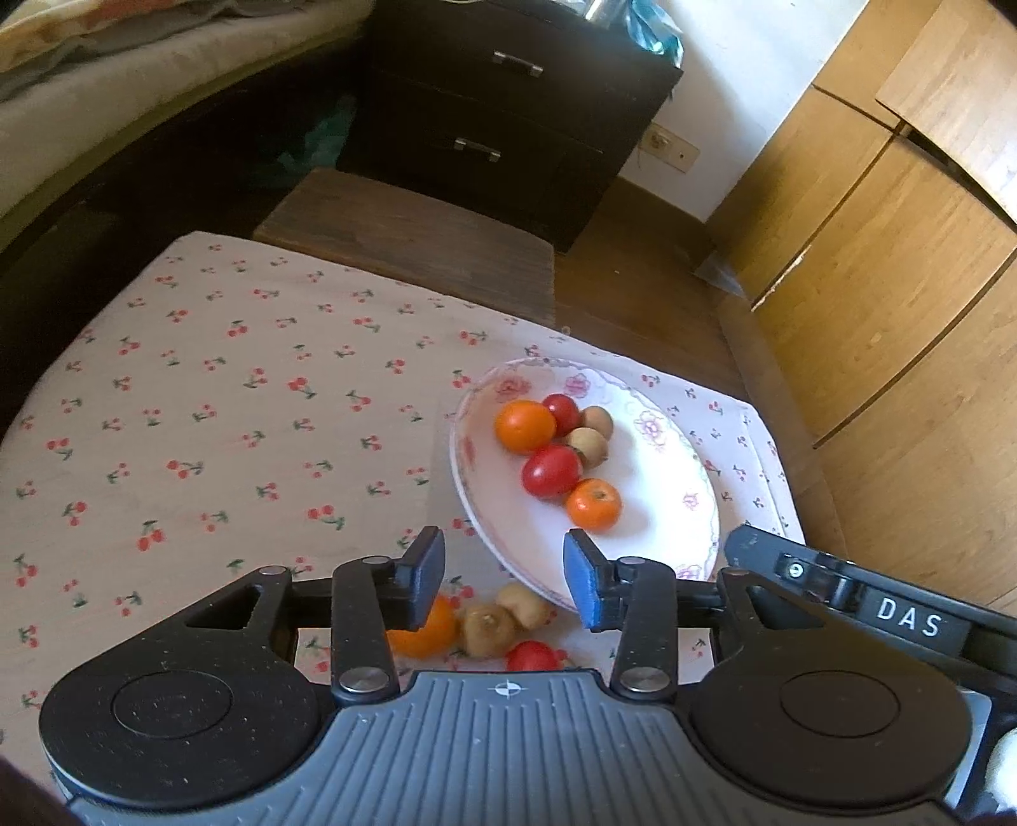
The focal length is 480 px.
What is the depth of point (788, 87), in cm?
89.3
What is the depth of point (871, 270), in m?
0.694
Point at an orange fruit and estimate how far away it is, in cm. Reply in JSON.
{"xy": [524, 426], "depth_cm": 28.3}
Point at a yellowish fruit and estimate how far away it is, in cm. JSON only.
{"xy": [527, 606], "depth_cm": 22.4}
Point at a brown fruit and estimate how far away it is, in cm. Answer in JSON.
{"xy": [588, 443], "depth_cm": 29.9}
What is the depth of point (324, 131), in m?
0.681
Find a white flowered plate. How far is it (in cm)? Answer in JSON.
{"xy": [668, 523], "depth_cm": 30.8}
